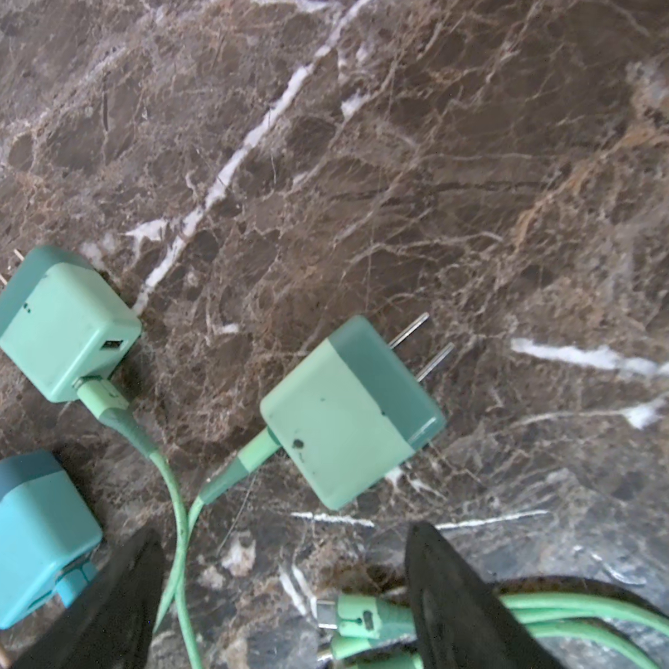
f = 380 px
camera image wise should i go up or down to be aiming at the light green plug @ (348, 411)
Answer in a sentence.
That's a move up.
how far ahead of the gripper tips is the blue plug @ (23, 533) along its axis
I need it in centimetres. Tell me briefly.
About 3.1 cm along the axis.
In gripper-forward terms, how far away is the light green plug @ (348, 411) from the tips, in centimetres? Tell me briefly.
Looks like 2.9 cm.
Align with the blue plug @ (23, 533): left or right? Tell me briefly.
Left, that's it.
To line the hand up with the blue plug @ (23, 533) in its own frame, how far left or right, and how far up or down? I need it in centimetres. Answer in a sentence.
It's 9.5 cm left and 3.7 cm down.
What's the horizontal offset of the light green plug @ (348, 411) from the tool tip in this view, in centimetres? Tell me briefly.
Maybe 2.0 cm right.
